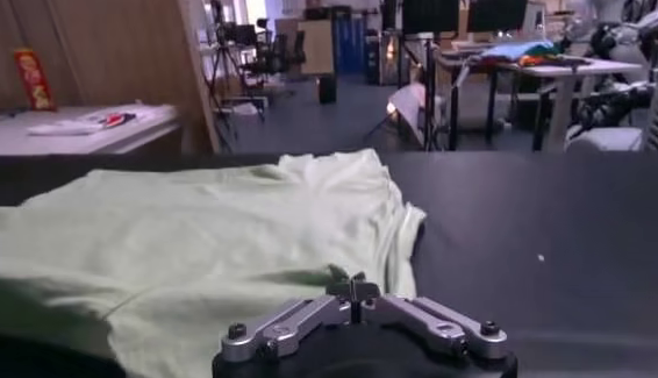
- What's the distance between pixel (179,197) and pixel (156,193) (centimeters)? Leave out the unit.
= 5.1
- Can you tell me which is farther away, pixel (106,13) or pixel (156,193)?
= pixel (106,13)
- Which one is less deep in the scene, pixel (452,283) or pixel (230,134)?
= pixel (452,283)
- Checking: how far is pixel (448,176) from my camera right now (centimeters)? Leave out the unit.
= 55.8
